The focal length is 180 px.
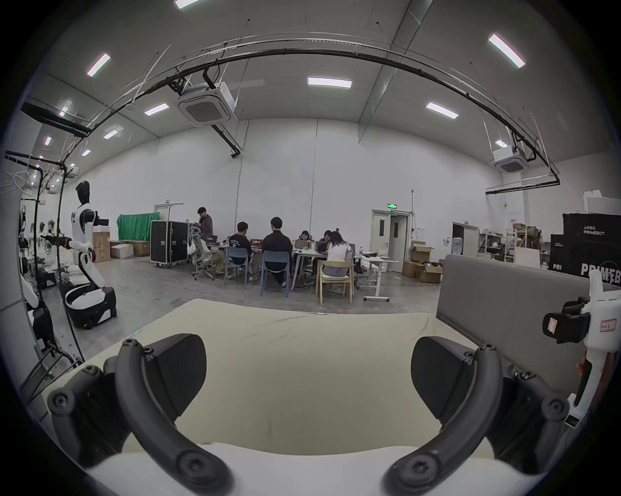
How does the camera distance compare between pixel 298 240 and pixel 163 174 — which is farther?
pixel 163 174

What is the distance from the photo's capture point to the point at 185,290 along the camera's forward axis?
2.75 metres

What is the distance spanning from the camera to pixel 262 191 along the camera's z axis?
5.89 metres

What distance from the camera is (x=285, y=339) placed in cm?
93.4

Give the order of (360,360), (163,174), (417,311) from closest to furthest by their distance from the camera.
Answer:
(360,360)
(417,311)
(163,174)

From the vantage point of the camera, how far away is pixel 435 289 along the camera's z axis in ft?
13.08

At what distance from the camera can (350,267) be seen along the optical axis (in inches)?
117.55

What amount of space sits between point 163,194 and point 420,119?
1031.3 centimetres

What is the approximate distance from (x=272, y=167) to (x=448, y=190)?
273.63 inches

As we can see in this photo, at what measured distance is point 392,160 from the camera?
5.84 metres

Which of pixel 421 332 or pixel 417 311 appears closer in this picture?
pixel 421 332

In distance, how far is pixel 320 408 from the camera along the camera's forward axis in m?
0.47

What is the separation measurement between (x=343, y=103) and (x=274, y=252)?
5367 mm

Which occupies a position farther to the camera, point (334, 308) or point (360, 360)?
point (334, 308)

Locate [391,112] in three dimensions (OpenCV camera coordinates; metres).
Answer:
(2.743, -4.647, 4.729)

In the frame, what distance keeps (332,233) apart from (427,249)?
4.26 metres

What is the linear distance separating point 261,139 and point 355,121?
3.55 meters

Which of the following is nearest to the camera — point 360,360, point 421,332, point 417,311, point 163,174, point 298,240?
point 360,360

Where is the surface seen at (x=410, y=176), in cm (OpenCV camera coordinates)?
(374.0, -271.5, 588.3)

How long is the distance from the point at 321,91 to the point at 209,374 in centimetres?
646.4

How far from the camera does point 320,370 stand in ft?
2.25

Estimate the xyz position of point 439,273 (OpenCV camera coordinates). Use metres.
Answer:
(3.808, 0.730, 4.551)

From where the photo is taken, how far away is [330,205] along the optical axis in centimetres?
593.7
